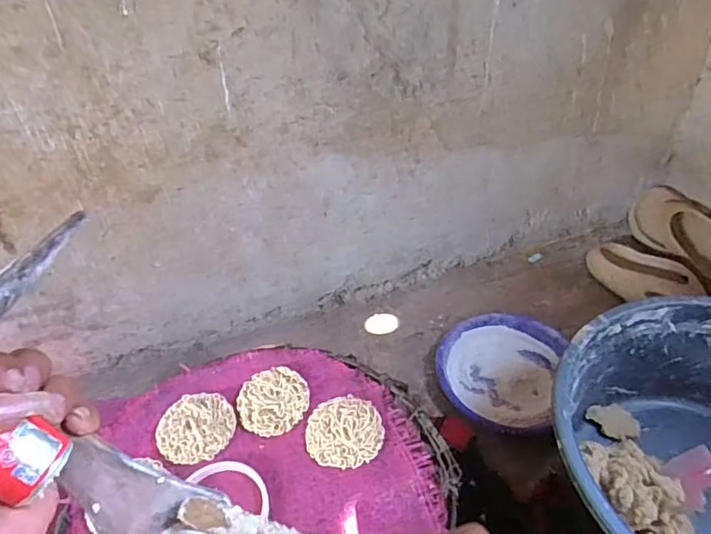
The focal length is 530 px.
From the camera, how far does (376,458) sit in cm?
51.2

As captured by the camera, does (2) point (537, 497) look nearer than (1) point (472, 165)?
Yes

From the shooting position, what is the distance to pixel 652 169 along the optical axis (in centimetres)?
103.5

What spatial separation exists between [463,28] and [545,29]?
0.446ft

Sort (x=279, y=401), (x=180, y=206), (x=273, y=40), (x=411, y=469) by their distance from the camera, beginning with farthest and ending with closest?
1. (x=180, y=206)
2. (x=273, y=40)
3. (x=279, y=401)
4. (x=411, y=469)

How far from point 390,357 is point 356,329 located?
0.080 m

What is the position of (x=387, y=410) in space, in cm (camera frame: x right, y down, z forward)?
(3.3, 14.8, 54.9)

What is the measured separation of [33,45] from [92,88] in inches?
2.59

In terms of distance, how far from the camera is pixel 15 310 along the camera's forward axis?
73.6cm

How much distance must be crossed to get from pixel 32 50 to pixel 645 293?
36.80 inches

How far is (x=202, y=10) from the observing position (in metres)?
0.587

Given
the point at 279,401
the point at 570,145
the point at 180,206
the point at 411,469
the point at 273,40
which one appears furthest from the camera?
the point at 570,145

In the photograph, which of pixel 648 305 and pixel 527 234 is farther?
pixel 527 234

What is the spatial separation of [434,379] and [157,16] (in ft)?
2.015

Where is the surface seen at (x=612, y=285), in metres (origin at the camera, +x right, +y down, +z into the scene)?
(0.454, 0.032, 0.939)

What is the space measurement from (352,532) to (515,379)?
0.445m

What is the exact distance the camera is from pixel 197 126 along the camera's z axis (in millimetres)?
667

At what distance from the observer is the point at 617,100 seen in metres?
0.899

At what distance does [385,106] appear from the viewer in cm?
74.6

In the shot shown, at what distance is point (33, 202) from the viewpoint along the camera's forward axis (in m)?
0.645

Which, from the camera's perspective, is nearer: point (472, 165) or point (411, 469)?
point (411, 469)

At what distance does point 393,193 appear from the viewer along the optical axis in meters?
0.841

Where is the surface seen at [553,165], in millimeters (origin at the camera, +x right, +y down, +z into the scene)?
(349, -178, 938)
